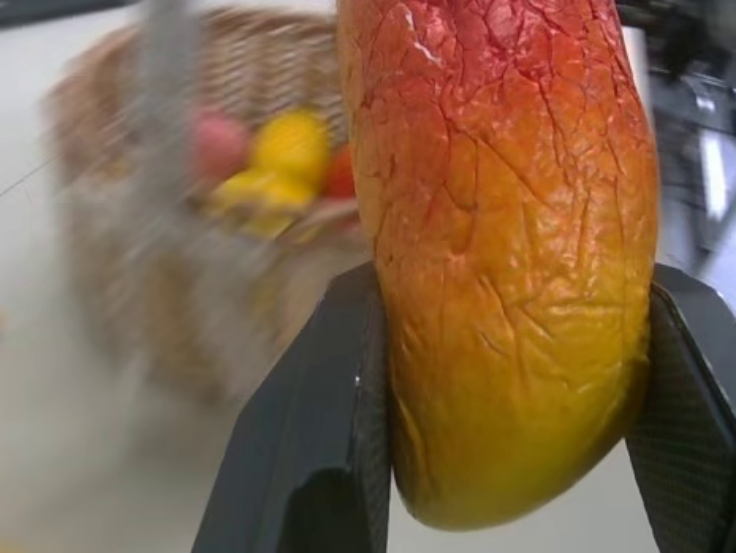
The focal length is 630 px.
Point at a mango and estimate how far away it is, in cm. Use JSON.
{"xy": [497, 183], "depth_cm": 6.9}
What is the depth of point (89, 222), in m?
0.223
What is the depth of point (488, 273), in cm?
6.8
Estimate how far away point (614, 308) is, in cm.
7.0
